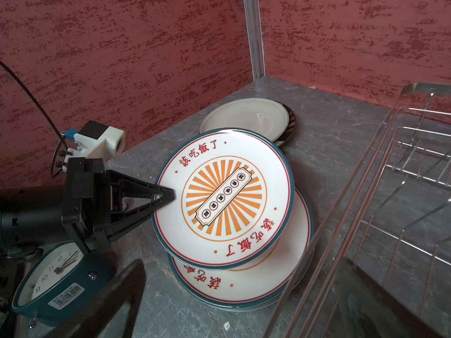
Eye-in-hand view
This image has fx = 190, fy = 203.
Prompt: How far should the hand move laterally to line up with the dish rack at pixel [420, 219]?
(a) 24.1 centimetres to the right (b) 24.1 centimetres to the left
Response: a

Prompt: Give me the side offset to the plate at pixel [228, 174], measured from the fingertips. Use centimetres.
Response: 1.0 centimetres to the left.

Prompt: From where this photo was taken, how far away is the plate at pixel [228, 174]?
(a) 13.0 centimetres (b) 55.5 centimetres (c) 26.9 centimetres (d) 6.3 centimetres
Response: c

Prompt: How far does the TCP still need to travel forward to reach the level of the dish rack?
(a) 12.9 centimetres (b) 2.0 centimetres (c) 3.7 centimetres (d) 7.0 centimetres
Response: a

